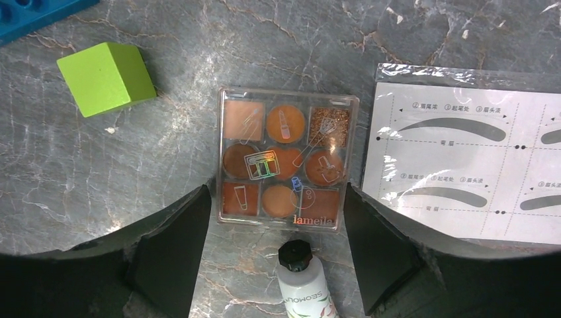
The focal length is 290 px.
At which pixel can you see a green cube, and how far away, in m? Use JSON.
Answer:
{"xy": [106, 79], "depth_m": 0.117}

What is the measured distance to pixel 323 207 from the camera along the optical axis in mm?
148

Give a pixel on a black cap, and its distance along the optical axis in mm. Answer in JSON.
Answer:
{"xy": [295, 255], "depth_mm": 146}

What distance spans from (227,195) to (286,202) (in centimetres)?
3.1

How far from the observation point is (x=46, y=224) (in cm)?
16.6

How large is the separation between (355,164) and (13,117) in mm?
180

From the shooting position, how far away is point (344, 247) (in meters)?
0.164

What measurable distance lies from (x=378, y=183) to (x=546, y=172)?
0.086 metres

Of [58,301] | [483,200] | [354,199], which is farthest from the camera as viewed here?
[483,200]

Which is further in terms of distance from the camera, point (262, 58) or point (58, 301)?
point (262, 58)

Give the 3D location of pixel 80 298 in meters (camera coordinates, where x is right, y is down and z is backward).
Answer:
(-0.039, 0.027, -0.056)

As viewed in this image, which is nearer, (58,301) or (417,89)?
(58,301)

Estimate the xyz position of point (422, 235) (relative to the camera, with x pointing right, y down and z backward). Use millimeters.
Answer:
(42, 22, -83)

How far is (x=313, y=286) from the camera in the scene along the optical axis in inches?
5.72

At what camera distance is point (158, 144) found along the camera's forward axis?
15.0cm

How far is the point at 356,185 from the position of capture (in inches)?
5.98

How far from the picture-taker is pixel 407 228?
0.089 m

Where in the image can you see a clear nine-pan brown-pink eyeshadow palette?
[284,159]

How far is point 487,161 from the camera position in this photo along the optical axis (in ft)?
0.479

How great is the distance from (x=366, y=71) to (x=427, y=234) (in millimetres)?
83
